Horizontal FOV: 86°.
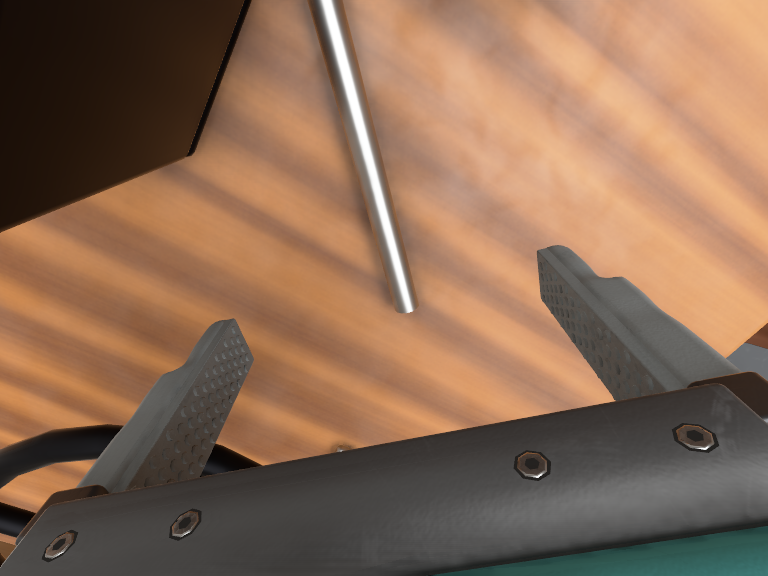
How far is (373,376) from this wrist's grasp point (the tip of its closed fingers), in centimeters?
15.9

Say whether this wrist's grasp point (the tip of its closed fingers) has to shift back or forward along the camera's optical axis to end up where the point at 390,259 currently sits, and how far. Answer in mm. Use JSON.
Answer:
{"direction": "forward", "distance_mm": 90}

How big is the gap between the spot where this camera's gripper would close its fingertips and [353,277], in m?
0.115

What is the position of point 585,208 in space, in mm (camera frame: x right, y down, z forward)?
(120, -47, 246)

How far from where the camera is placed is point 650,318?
0.311 ft

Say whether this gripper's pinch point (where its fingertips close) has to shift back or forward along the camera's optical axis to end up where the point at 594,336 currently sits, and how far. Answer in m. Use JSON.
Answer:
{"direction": "back", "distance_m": 0.046}

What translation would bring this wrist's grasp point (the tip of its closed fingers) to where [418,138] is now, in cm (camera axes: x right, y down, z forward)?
(1.8, -9.0, 7.5)

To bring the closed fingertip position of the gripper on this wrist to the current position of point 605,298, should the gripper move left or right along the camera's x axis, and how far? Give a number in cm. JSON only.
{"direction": "right", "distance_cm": 5.6}

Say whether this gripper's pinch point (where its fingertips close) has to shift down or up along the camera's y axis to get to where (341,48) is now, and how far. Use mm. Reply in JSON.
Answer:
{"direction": "up", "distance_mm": 120}

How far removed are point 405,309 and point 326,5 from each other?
0.163 m

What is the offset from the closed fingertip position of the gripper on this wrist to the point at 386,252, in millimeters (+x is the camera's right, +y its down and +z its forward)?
(1, -28, 89)

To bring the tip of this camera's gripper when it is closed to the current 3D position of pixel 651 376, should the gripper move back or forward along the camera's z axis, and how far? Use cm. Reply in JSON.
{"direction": "back", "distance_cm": 7.1}

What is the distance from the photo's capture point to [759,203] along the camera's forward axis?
24.6 centimetres

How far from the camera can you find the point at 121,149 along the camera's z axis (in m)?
0.148

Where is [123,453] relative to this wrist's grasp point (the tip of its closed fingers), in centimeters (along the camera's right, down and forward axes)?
(-6.3, 3.2, -5.5)

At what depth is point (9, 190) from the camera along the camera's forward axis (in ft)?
0.346

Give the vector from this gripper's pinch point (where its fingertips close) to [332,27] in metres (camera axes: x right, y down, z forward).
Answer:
(-0.025, -0.128, 0.038)

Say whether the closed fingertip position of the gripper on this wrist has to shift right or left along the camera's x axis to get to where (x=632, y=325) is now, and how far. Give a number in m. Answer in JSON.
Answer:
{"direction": "right", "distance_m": 0.056}
